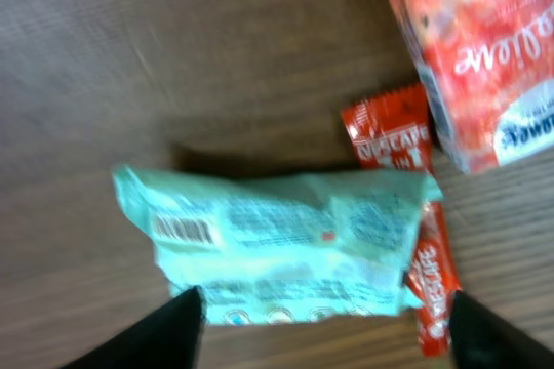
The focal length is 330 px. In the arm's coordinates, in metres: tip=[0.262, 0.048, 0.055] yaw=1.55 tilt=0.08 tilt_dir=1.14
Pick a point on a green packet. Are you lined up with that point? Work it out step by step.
Green packet: pixel (290, 245)
Where the gripper would land: (317, 228)
Error right in the image: about -0.011 m
Error up in the image: about -0.007 m
Image right, in the arm's axes = (cos(yaw), sin(yaw)) = (cos(1.55), sin(1.55)) = (0.021, 1.000)
Image up, in the arm's axes = (-sin(yaw), cos(yaw)) = (-1.000, 0.021)
Move = error right * image right + error up * image up = -0.011 * (0.021, 1.000) + (-0.007) * (-1.000, 0.021) = (0.007, -0.011) m
Goal = tip + move = (0.262, 0.048) + (0.007, -0.011) = (0.269, 0.037) m
Distance to move = sqrt(0.007^2 + (-0.011)^2) = 0.013 m
Lined up (within 0.02 m)? 0.013 < 0.02, so yes
